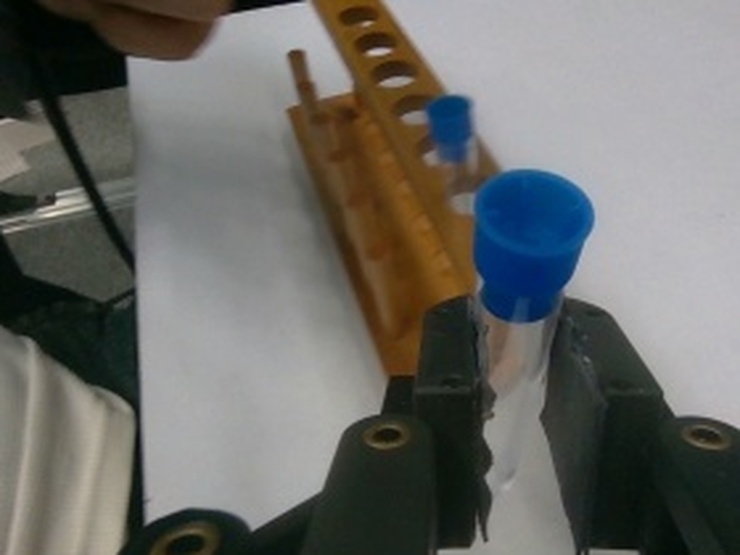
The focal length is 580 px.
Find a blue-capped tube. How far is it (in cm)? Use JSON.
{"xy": [450, 109], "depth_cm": 19.4}
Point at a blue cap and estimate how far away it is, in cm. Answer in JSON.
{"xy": [532, 231], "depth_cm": 6.7}
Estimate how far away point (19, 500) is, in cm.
25.6
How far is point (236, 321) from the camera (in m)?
0.295
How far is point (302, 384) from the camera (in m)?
0.273
